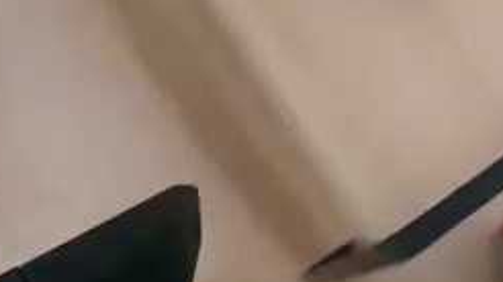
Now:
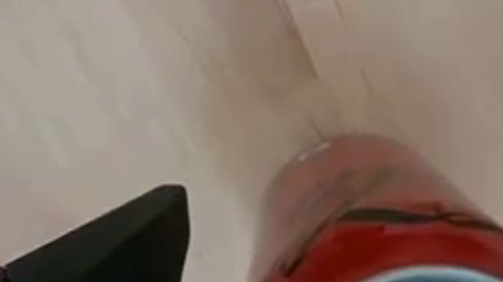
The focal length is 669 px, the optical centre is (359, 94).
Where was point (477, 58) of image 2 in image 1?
[94, 177]
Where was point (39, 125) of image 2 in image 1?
out of view
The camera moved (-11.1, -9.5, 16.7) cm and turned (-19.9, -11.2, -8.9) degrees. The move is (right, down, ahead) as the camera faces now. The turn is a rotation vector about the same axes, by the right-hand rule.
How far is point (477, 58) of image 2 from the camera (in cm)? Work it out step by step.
Same point in image 1: (94, 177)
Lens distortion: small
Without the rotation = (94, 177) rotated by (19.9, 11.2, 8.9) degrees = (241, -88)
Disparity in x = 241 − 477 = -236 px
Pixels from centre = 241 − 359 = -118 px
Depth = (focal length × move right − pixels from centre × move ahead) / disparity = (669 × (-11.1) − (-118) × 16.7) / (-236) = (-7425.9 − (-1970.6)) / (-236) = -5455.3 / (-236) = 23.1 cm
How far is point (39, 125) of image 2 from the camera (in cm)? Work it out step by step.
Same point in image 1: out of view, so can't triangulate
Depth ≈ 21.7 cm
